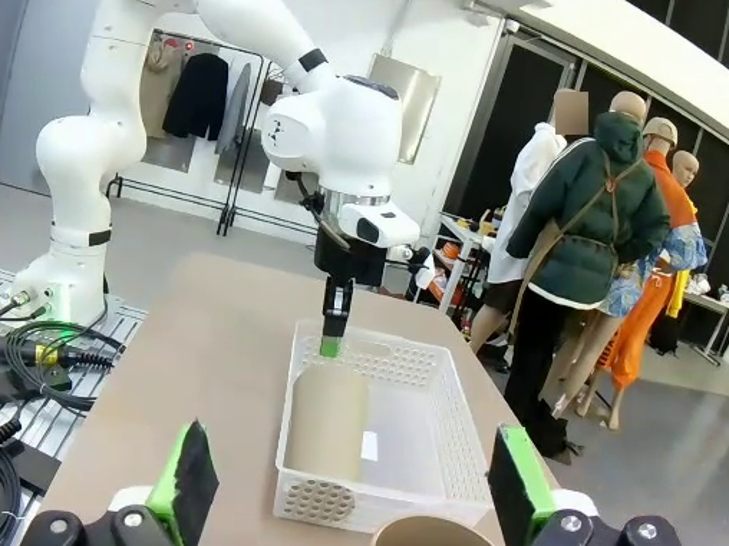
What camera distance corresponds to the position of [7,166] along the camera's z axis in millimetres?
3531

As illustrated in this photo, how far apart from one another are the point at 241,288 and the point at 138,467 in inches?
20.36

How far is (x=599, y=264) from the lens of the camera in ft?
6.32

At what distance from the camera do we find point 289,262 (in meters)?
3.75

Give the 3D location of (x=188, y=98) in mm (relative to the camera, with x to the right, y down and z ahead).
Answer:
(-1312, -1319, 3625)

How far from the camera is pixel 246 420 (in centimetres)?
58.0

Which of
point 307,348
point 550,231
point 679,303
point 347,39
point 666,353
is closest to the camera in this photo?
point 307,348

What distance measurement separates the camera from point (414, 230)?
1.941ft

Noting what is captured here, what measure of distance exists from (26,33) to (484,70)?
3.81 m

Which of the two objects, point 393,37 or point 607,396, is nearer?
point 607,396

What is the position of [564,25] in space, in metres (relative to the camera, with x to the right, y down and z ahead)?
(1.723, -2.123, 3.906)

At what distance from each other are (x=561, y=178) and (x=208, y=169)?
2.92 meters

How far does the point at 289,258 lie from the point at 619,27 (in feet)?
11.59

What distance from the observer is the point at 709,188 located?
456.0 cm

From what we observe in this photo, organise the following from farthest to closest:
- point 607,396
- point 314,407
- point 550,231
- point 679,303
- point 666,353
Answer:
point 666,353, point 607,396, point 679,303, point 550,231, point 314,407

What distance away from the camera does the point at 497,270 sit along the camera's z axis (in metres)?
2.48

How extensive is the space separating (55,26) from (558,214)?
12.545 feet

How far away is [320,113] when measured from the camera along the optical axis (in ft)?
1.86

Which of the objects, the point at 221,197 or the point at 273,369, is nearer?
the point at 273,369

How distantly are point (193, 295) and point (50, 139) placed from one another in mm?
356

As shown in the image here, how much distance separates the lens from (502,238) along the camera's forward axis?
7.992 ft

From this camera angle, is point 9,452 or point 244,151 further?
point 244,151

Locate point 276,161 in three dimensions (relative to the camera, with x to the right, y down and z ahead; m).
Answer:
(-0.104, -0.133, 0.604)
